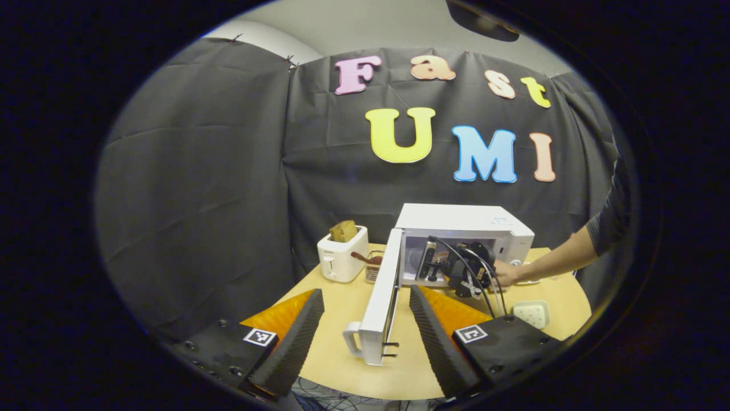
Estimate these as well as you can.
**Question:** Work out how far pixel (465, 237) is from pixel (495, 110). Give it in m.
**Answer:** 0.796 m

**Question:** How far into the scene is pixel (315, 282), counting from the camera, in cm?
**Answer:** 63.7 cm

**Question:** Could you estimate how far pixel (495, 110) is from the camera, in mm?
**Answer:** 622 mm

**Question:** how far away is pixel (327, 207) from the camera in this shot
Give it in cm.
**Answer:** 99.2 cm

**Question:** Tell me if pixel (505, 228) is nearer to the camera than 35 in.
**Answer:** yes

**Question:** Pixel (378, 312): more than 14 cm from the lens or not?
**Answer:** yes

